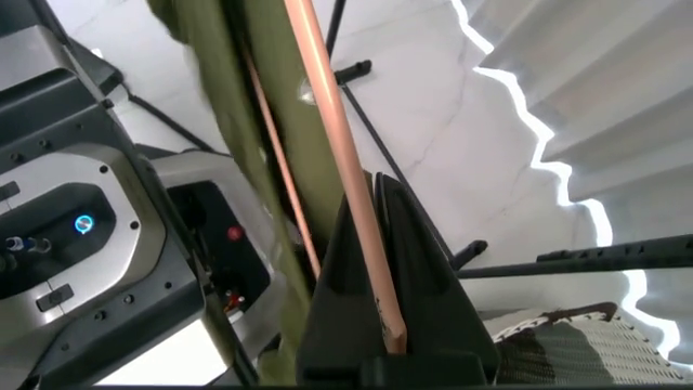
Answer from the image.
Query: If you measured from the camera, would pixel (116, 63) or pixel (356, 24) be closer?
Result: Pixel (116, 63).
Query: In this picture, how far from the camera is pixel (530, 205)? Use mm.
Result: 1219 millimetres.
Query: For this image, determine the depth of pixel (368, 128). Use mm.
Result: 1167 millimetres.
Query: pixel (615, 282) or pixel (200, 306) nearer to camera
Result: Pixel (200, 306).
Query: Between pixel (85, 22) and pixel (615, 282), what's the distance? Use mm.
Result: 1925 millimetres.
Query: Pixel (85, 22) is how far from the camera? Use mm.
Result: 1047 millimetres.
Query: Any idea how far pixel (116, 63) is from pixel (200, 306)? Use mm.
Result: 1036 millimetres.
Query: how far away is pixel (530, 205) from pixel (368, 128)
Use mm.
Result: 628 millimetres.
